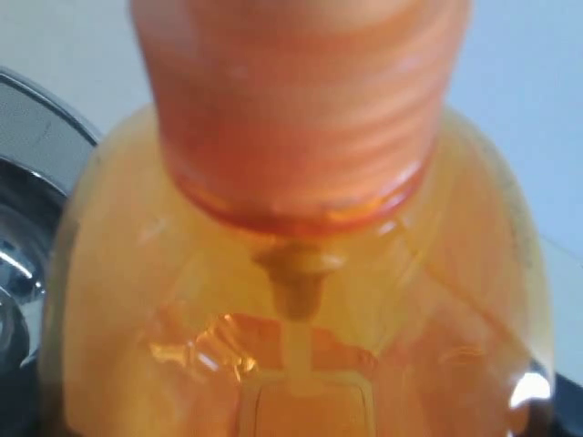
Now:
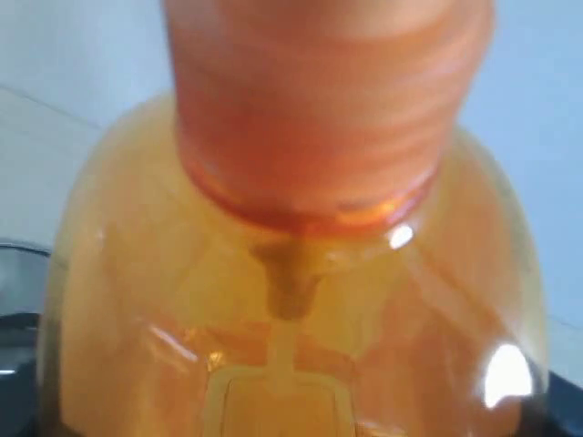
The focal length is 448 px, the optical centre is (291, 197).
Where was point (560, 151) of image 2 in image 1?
out of view
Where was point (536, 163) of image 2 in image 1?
out of view
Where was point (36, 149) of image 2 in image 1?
out of view
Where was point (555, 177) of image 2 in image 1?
out of view
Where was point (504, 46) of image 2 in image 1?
out of view
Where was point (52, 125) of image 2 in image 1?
out of view
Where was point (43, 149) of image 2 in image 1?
out of view
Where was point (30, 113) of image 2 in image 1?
out of view
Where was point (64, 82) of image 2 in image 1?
out of view
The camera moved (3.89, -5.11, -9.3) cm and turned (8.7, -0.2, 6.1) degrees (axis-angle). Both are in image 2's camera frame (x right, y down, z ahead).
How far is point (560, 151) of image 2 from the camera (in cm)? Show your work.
In image 1: out of view, so can't triangulate
Depth by eye: about 39.0 cm
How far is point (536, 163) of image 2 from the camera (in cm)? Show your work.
In image 1: out of view, so can't triangulate
Depth by eye: about 40.5 cm
